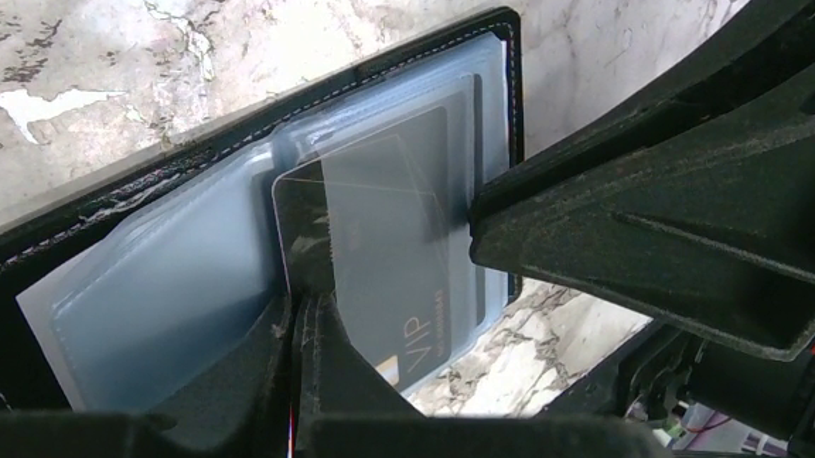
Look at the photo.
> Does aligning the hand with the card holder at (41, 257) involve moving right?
No.
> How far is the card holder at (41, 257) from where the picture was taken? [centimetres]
10.9 centimetres or so.
